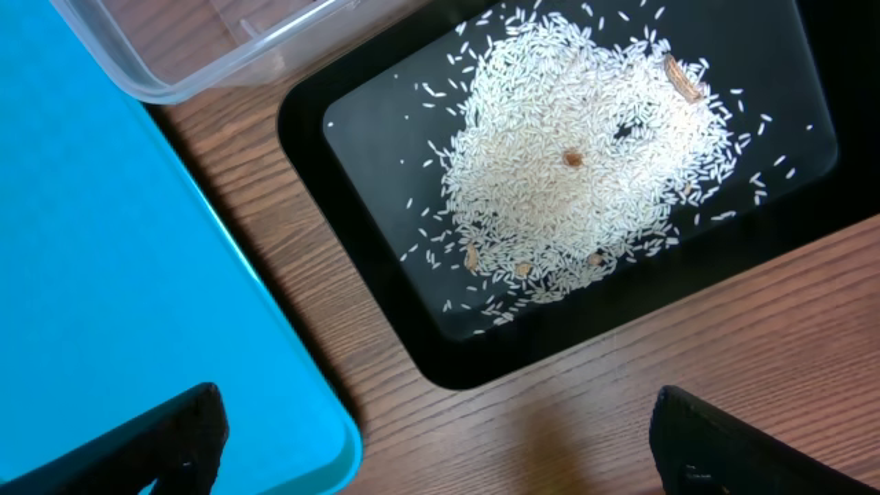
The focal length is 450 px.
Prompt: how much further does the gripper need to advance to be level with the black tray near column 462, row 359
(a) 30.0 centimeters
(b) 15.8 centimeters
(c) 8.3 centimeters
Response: (b) 15.8 centimeters

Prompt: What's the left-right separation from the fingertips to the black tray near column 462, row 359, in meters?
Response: 0.016 meters right

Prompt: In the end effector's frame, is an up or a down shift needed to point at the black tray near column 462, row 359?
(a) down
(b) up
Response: (a) down

